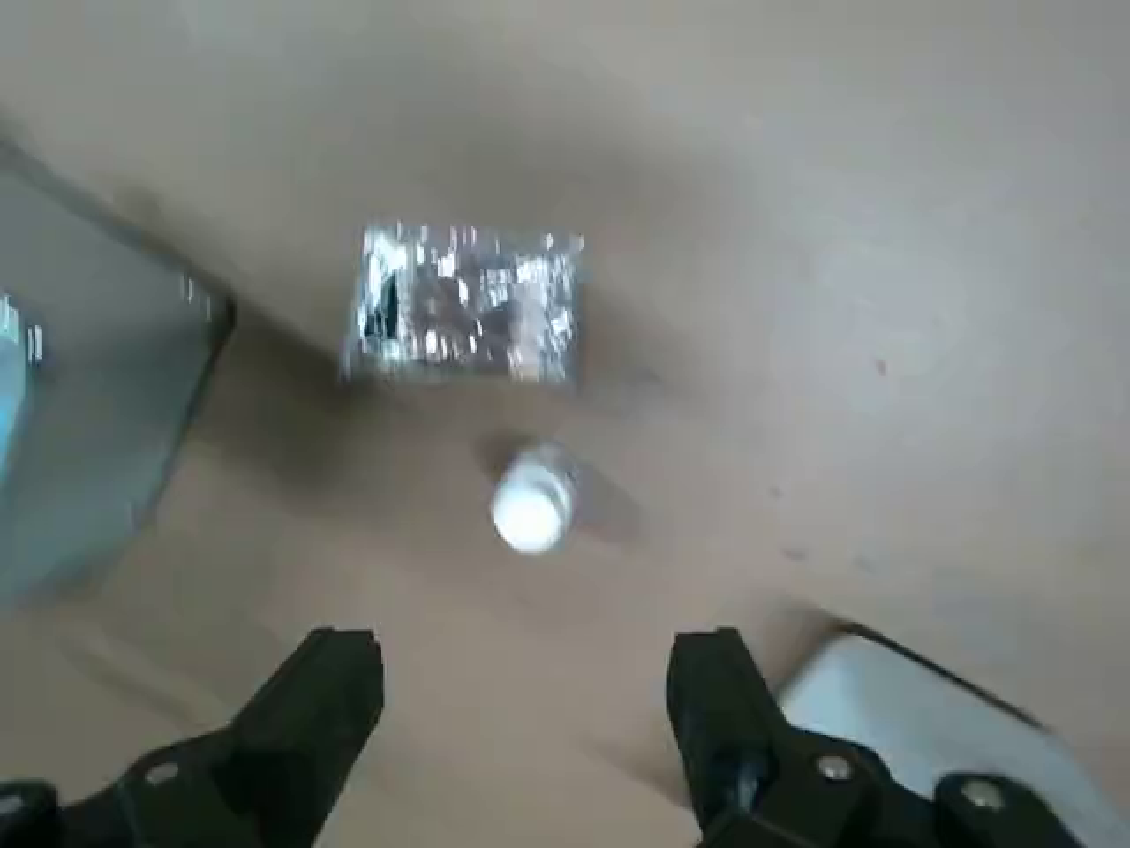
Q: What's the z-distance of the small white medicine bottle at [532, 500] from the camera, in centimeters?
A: Depth: 30.4 centimeters.
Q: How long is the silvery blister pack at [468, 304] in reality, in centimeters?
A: That's around 11.7 centimeters.
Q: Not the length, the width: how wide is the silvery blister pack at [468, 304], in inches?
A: Close to 2.9 inches.
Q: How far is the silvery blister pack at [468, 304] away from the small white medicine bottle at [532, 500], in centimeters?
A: 10.7 centimeters
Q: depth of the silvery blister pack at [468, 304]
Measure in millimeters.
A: Depth: 341 millimeters.
